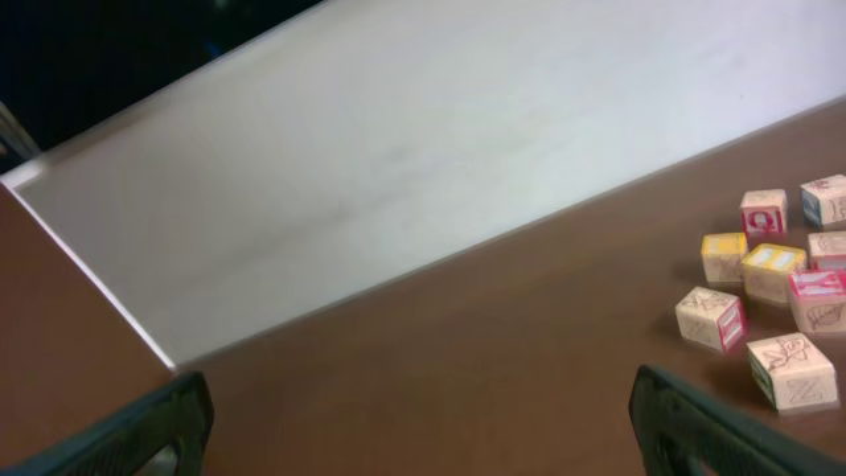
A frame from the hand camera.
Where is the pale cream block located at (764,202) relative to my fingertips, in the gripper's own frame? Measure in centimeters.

31.0 to the right, 6.8 down and 29.2 forward

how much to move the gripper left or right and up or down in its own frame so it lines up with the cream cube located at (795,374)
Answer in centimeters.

21.3 to the right and 10.4 down

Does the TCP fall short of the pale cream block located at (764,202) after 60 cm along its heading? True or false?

False

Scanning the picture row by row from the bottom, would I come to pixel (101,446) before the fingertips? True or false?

True

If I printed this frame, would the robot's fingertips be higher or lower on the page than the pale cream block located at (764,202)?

Lower

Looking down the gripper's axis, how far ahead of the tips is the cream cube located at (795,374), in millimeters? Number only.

114

